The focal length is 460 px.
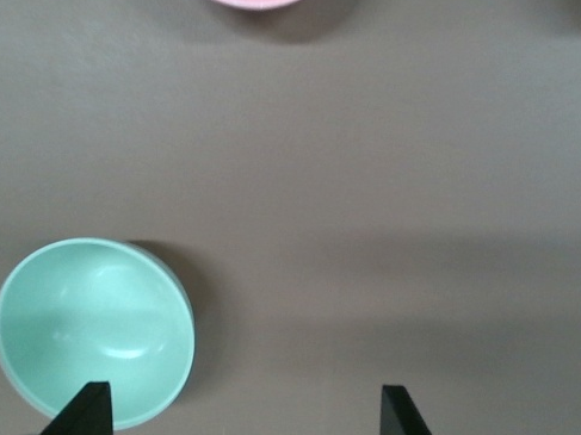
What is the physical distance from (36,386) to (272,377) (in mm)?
172

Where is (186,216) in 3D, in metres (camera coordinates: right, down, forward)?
(-0.077, -0.001, 0.343)

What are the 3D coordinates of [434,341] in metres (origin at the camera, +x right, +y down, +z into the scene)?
(0.111, 0.095, 0.355)

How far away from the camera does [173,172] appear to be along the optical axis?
33.8cm

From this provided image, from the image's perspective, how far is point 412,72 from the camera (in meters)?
0.323

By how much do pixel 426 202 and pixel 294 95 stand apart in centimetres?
12.2

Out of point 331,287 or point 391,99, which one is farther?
point 331,287

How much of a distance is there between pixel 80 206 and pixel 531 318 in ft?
1.154

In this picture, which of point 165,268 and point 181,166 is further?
point 181,166

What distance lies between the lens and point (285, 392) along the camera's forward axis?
14.34 inches

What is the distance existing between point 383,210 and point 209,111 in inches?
5.69

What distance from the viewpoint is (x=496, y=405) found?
0.363 meters

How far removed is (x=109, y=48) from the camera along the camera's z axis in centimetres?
32.4

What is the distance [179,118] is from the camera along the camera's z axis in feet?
1.086

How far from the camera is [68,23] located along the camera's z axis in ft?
1.054

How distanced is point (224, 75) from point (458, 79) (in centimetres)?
16.3

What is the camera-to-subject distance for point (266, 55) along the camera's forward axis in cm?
32.3

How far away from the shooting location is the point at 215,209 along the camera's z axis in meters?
0.341

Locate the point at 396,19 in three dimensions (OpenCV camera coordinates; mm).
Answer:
(72, -135, 318)

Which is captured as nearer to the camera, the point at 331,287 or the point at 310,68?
the point at 310,68

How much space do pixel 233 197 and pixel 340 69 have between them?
118 mm
